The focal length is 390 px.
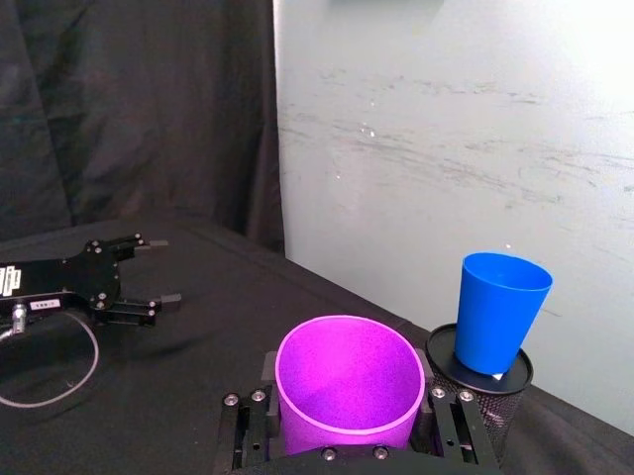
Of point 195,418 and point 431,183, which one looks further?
point 431,183

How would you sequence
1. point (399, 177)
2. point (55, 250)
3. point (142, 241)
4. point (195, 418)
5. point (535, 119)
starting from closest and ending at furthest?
1. point (195, 418)
2. point (142, 241)
3. point (535, 119)
4. point (55, 250)
5. point (399, 177)

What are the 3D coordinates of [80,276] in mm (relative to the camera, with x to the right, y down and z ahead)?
(-216, 35, 355)

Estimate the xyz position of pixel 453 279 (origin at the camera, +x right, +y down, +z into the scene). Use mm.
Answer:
(271, 82, 771)

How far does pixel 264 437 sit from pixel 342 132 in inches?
32.05

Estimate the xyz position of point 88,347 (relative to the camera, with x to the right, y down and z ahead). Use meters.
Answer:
(-0.258, 0.125, 0.438)

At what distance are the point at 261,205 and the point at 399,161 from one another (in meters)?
0.404

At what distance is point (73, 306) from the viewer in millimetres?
352

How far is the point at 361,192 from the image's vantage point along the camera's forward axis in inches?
34.80

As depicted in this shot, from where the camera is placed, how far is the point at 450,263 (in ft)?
2.514

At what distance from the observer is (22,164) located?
644mm

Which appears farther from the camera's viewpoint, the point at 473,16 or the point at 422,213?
the point at 422,213

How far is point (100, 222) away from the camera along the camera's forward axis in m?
0.769

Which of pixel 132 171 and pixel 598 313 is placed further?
pixel 132 171

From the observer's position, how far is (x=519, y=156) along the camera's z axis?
2.045 feet

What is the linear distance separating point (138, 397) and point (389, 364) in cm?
32.0

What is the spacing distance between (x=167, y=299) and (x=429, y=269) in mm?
574

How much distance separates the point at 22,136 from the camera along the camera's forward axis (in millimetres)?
635

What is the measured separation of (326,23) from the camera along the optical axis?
0.828 m

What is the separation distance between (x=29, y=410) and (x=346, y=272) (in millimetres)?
720

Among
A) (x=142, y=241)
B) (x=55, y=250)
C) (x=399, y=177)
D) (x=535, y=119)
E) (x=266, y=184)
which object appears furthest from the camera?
(x=266, y=184)

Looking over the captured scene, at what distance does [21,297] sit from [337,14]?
75.9 centimetres

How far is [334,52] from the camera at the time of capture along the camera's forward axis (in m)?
0.835
